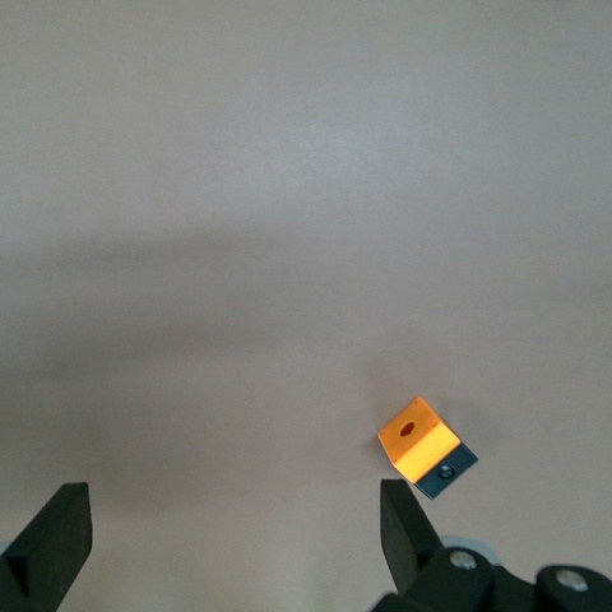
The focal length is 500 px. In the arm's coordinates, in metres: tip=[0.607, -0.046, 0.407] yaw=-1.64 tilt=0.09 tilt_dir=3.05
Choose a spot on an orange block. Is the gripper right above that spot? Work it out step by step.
Orange block: pixel (418, 437)
Spot straight below the gripper: (255, 286)
Error right in the picture ≈ 0.178 m
Error up in the picture ≈ -0.161 m
Picture right, in the arm's axes = (cos(yaw), sin(yaw)) = (cos(-1.64), sin(-1.64)) = (-0.069, -0.998)
Picture up, in the arm's axes = (-sin(yaw), cos(yaw)) = (0.998, -0.069)
Move = error right × picture right + error up × picture up = 0.178 × (-0.069, -0.998) + (-0.161) × (0.998, -0.069) = (-0.173, -0.167) m
Target = tip + move = (0.607, -0.046) + (-0.173, -0.167) = (0.434, -0.213) m
Length of the move = √((-0.173)² + (-0.167)²) = 0.240 m
Lined up (within 0.02 m)? 0.240 ≥ 0.02, so no
